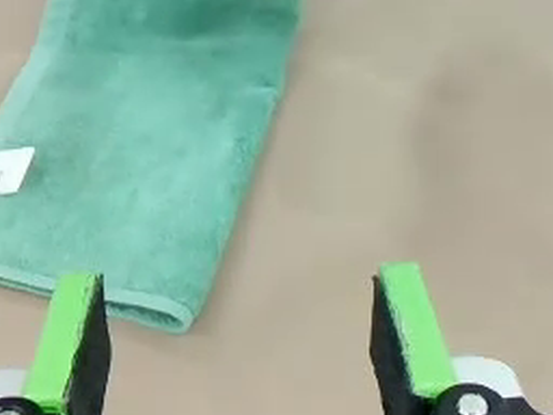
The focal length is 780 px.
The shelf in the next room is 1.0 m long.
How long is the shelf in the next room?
1.0 m
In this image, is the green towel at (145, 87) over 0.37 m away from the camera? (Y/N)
Y
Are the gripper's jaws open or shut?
Wide open
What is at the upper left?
It is a green towel with a white tag.
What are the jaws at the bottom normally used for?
Gripping and picking things up
